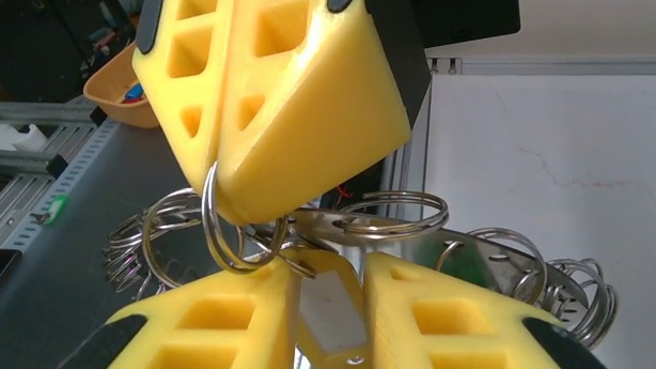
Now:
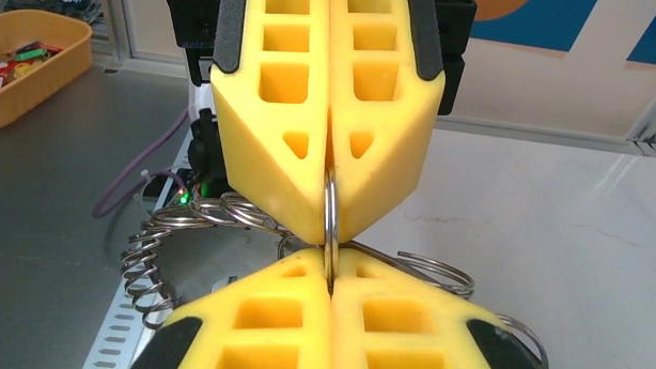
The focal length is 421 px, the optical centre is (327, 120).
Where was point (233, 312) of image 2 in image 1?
on the gripper
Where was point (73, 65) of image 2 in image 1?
hidden
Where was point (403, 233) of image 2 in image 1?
[553, 201]
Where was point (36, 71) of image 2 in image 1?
hidden
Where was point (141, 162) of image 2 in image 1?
hidden
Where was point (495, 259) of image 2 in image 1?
out of view
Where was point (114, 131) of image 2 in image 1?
hidden
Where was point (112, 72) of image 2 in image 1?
hidden
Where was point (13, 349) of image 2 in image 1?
hidden
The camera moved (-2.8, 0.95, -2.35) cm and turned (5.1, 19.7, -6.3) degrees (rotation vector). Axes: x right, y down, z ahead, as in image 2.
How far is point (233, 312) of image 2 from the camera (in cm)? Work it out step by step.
Same point in image 1: it moves with the camera, so can't triangulate
Estimated depth: about 6.6 cm
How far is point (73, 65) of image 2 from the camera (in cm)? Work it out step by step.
Same point in image 1: hidden, so can't triangulate
Estimated depth: about 66.1 cm
